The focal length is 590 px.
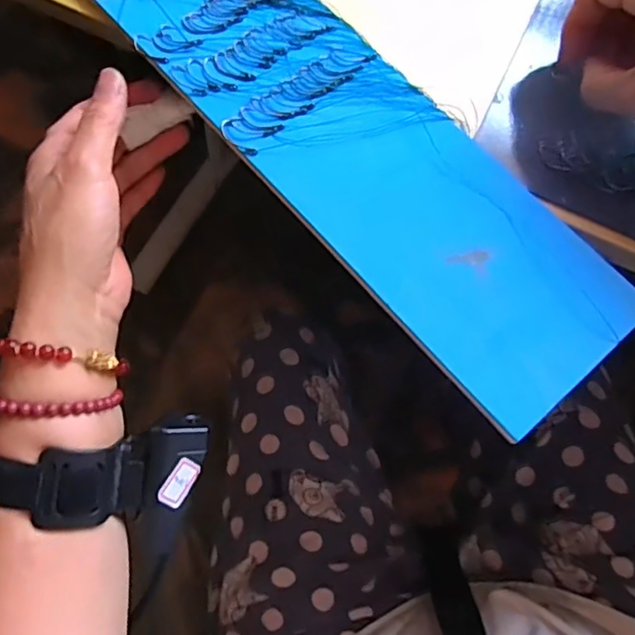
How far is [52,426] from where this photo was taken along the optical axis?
0.27m

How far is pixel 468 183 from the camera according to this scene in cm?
30.1

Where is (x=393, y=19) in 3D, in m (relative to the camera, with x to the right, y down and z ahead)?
(0.047, -0.190, 0.364)

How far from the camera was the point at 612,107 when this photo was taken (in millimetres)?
295

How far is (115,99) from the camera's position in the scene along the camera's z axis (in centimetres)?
29.8

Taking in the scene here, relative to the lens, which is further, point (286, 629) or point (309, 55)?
point (286, 629)

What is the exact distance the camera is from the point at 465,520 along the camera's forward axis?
0.62m

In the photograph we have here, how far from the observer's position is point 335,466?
545 mm

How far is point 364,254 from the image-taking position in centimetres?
28.5

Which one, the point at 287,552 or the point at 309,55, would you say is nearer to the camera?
the point at 309,55

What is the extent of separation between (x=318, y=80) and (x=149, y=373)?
85.6cm

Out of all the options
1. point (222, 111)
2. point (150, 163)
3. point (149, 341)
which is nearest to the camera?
point (222, 111)

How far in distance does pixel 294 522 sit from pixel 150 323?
0.66m

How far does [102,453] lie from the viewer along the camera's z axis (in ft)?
0.92

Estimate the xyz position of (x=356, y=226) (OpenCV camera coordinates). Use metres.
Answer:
(0.018, -0.045, 0.289)

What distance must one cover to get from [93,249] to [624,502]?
1.614 feet

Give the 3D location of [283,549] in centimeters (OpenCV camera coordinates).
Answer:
(-3.0, 18.8, 50.0)

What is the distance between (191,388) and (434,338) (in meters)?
0.87

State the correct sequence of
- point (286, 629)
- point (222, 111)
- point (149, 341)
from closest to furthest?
1. point (222, 111)
2. point (286, 629)
3. point (149, 341)

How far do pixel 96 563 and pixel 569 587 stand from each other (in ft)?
1.28

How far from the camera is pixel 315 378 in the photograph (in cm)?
58.1

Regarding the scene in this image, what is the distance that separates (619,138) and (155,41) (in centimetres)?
25.3

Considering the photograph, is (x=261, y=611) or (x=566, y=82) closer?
(x=566, y=82)
